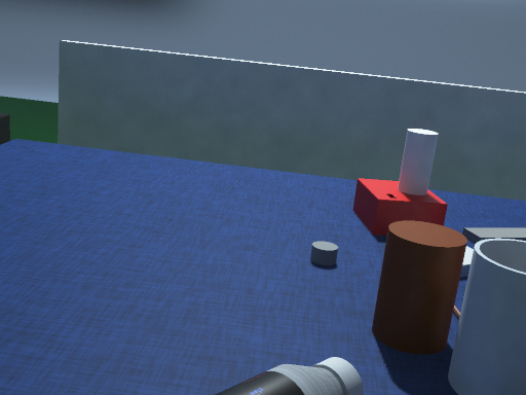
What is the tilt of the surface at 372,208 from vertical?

1°

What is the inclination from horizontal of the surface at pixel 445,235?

0°

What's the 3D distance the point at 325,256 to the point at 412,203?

14.6 cm

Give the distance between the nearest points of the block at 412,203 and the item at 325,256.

9.6 cm

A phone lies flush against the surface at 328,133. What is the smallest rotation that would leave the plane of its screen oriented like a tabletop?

90°

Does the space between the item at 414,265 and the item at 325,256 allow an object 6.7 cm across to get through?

yes

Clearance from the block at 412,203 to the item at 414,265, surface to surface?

19.4 cm

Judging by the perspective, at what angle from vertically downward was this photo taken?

74°

